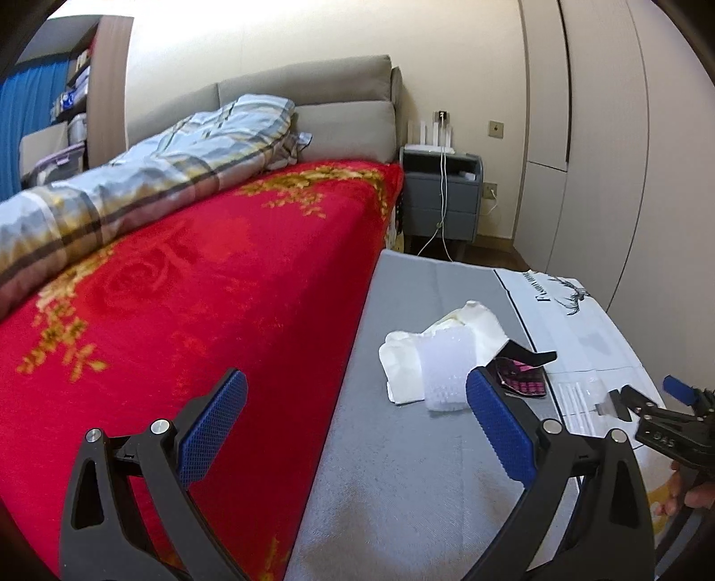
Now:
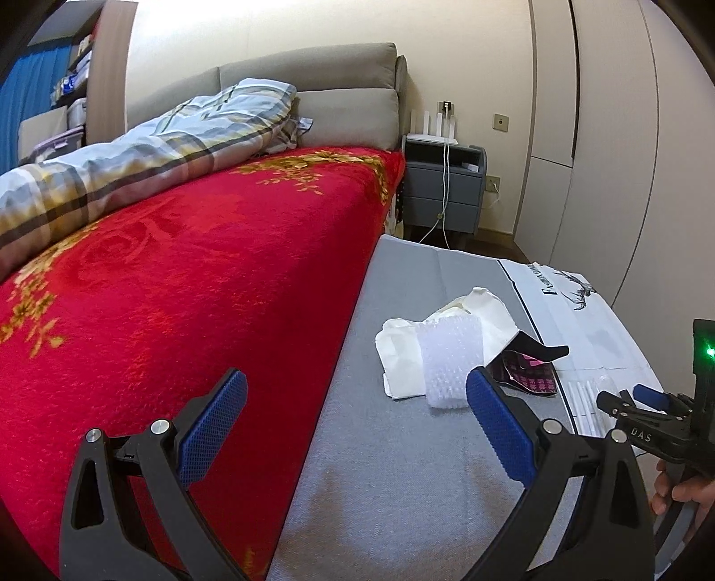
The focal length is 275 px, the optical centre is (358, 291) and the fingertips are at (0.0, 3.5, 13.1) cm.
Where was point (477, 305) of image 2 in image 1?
[470, 317]
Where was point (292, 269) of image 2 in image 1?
[303, 292]
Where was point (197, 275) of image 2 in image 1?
[221, 304]
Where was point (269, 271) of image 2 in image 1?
[283, 296]
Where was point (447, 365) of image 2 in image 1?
[443, 373]
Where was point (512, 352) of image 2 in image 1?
[503, 359]
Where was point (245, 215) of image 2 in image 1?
[256, 242]
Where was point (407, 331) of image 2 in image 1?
[407, 343]
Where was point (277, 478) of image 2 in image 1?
[293, 480]
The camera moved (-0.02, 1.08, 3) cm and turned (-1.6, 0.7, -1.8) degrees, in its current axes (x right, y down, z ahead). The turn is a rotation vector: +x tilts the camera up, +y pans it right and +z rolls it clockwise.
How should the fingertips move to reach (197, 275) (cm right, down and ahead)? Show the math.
Match in image 1: (221, 304)
Lens distortion: too large to triangulate
Estimated depth ≈ 15.6 cm
Right of the camera ≈ -10.4 cm
Down from the camera ≈ -1.0 cm
From the fingertips = (right, down, depth) - fingertips = (-10.4, -1.0, 15.6) - (0.0, 3.5, 13.1) = (-10.4, -4.5, 2.5) cm
Would closing now pinch that exact spot? no
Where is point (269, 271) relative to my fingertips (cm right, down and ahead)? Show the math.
Match in image 1: (283, 296)
Lens distortion: too large to triangulate
Estimated depth ≈ 19.1 cm
Right of the camera ≈ -6.4 cm
Down from the camera ≈ -1.5 cm
From the fingertips = (right, down, depth) - fingertips = (-6.4, -1.5, 19.1) - (0.0, 3.5, 13.1) = (-6.4, -5.0, 6.0) cm
Would closing now pinch that exact spot? no
